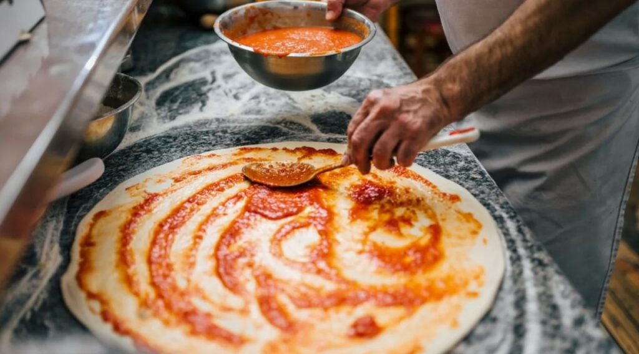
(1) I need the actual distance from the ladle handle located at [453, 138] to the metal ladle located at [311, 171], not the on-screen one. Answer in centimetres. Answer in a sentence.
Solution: The distance from the ladle handle located at [453, 138] to the metal ladle located at [311, 171] is 18.3 cm.
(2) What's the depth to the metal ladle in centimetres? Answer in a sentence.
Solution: The estimated depth of the metal ladle from the camera is 106.3 cm.
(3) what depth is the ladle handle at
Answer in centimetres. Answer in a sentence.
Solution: The camera's distance to the ladle handle comes out to 100.1 cm.
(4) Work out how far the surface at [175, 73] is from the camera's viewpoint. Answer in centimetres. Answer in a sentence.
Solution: The surface at [175, 73] appears at a camera distance of 138.2 cm.
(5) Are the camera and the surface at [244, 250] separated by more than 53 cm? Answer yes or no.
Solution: Yes.
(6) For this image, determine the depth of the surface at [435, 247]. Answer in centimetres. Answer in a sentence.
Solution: The photo places the surface at [435, 247] at a depth of 95.4 cm.
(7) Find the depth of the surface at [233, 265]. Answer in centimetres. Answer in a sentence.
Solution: In camera coordinates, the surface at [233, 265] has a depth of 92.6 cm.
